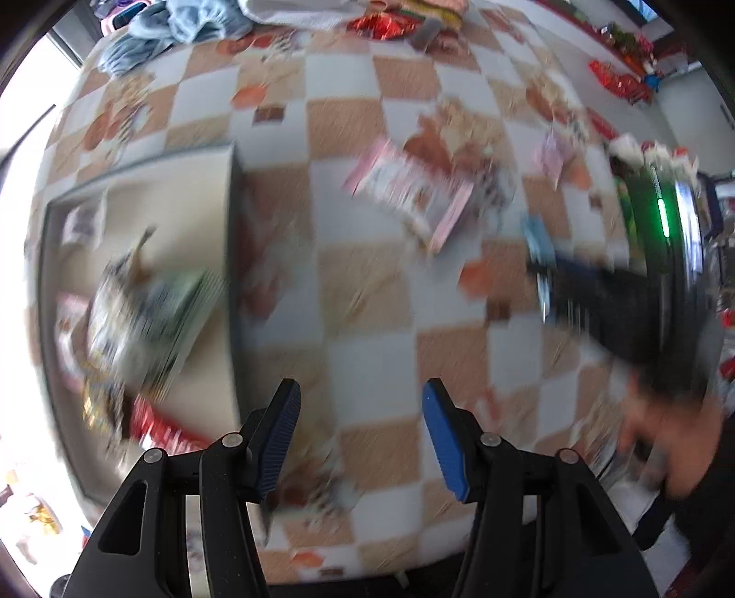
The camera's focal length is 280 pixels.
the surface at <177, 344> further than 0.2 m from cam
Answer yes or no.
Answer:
No
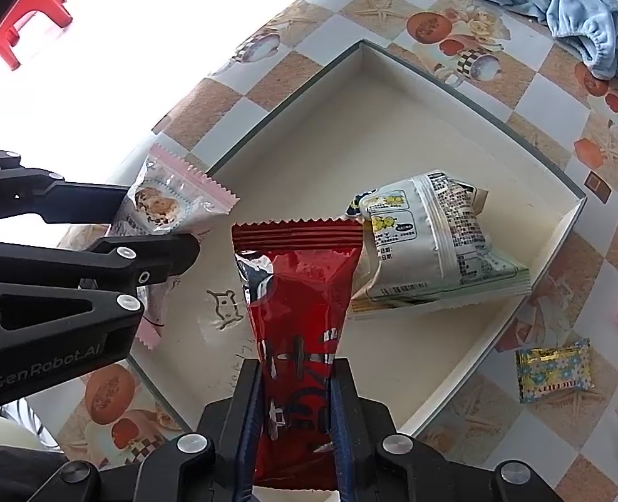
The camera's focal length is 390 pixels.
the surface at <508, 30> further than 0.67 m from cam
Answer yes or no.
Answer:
No
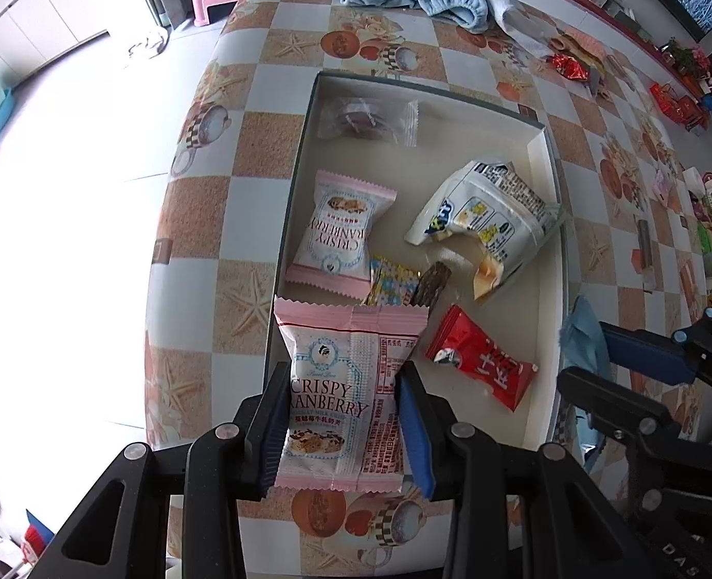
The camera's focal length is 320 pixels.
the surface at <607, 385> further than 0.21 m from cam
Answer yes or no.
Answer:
No
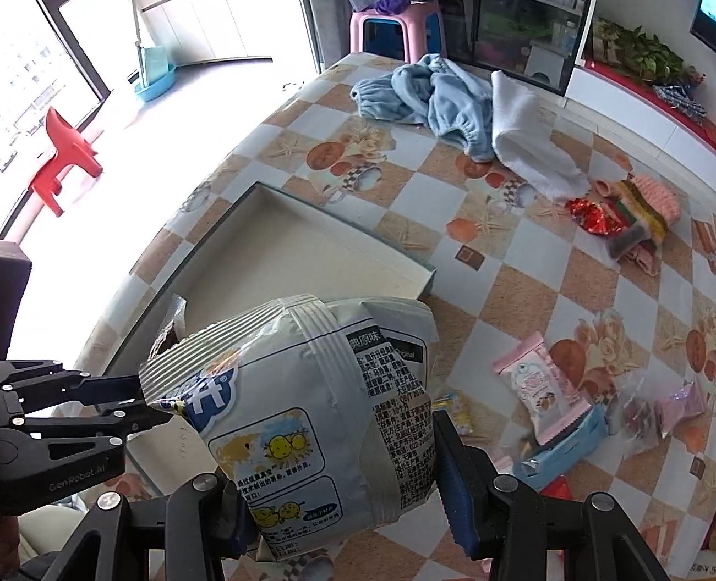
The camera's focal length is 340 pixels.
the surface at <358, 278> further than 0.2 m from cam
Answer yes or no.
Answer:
Yes
